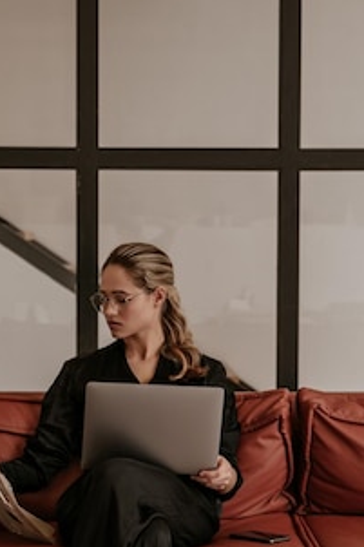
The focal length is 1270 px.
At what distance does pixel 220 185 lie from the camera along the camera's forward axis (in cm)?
438

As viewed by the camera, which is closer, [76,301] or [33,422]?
[33,422]

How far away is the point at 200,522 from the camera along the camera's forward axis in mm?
3093

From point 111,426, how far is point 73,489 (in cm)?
18

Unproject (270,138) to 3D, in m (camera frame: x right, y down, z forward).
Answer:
(0.30, -0.46, 4.39)

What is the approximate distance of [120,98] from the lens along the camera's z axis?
14.3 ft

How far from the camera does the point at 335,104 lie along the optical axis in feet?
14.4

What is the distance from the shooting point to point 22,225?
4349 millimetres

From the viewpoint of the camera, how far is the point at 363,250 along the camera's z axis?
4394mm

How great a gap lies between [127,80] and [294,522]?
171 centimetres

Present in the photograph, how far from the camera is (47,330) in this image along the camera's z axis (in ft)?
14.2

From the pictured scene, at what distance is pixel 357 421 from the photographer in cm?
356

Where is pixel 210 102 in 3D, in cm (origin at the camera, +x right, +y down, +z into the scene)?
(10, -58, 436)

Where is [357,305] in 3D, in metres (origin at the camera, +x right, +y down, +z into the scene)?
(0.60, 0.11, 4.38)

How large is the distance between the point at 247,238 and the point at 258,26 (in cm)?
72

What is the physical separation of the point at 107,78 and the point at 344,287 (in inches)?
42.4

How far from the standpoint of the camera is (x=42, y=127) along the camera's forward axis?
171 inches

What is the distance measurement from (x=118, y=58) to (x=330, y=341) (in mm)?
1207

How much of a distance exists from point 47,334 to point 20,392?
1.42 ft

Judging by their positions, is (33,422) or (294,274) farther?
(294,274)

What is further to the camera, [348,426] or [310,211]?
[310,211]
